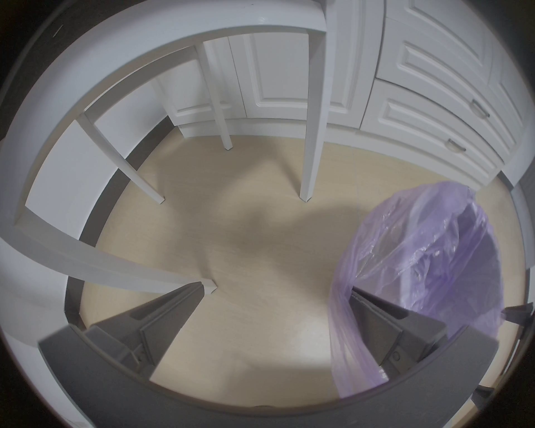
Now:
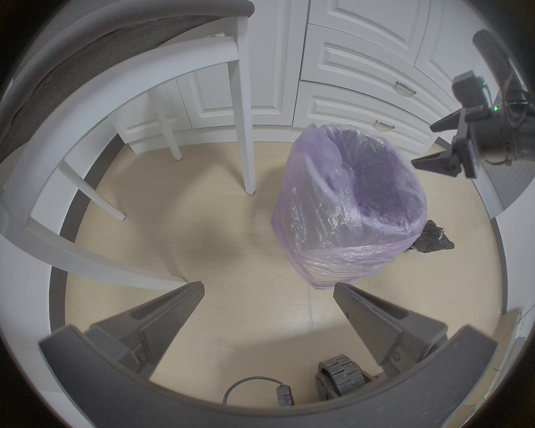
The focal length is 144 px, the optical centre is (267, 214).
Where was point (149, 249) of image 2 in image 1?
[183, 240]
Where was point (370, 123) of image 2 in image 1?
[443, 140]
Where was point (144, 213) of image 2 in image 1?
[184, 200]
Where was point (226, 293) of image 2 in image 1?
[257, 308]
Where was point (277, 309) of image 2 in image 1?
[308, 339]
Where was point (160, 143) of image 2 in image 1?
[211, 129]
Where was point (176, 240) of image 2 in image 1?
[214, 237]
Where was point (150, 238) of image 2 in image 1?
[186, 228]
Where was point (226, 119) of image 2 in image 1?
[286, 111]
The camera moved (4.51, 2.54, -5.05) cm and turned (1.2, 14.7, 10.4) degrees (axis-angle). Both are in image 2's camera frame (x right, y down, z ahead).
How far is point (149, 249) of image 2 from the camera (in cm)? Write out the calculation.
In image 1: (183, 240)
Lens distortion: too large to triangulate
Estimated depth: about 35.1 cm
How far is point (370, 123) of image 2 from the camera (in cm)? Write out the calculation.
In image 1: (443, 140)
Lens distortion: too large to triangulate
Estimated depth: about 45.0 cm
